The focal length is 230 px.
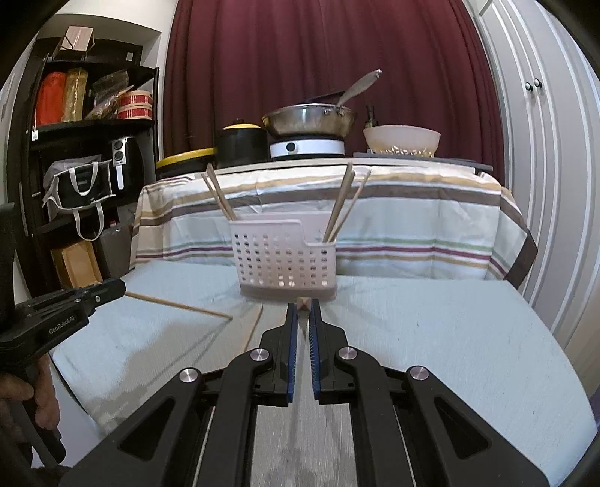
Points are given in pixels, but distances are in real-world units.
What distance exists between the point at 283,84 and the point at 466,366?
47.17 inches

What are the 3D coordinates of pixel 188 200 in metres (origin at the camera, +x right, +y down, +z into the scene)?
(-0.354, -0.160, 0.645)

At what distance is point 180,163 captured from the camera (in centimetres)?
75.4

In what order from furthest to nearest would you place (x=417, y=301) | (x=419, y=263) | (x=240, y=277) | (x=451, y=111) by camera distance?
(x=451, y=111) > (x=419, y=263) > (x=240, y=277) > (x=417, y=301)

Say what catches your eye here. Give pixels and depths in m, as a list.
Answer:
- dark red curtain (319,56): 0.793 m
- striped cloth (375,210): 0.495 m
- steel pan (308,120): 0.575 m
- pale bowl (401,139): 0.492 m
- yellow lid (242,126): 0.703 m

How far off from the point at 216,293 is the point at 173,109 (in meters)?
1.19

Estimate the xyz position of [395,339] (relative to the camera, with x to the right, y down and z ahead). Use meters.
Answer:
(0.127, 0.119, 0.280)

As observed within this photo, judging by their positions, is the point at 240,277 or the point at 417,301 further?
the point at 240,277

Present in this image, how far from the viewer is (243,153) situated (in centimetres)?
74.2

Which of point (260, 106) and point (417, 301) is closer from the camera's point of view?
point (417, 301)

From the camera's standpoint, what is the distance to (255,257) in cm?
38.7

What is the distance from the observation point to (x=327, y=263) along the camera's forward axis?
0.37 m

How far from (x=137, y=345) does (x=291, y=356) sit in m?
0.34

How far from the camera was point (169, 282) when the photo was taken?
478 millimetres

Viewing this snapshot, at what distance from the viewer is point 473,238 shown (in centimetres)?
42.0

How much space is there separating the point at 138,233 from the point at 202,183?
39.5 cm

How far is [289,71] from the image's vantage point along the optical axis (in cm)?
85.6

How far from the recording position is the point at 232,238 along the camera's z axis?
38.9 centimetres
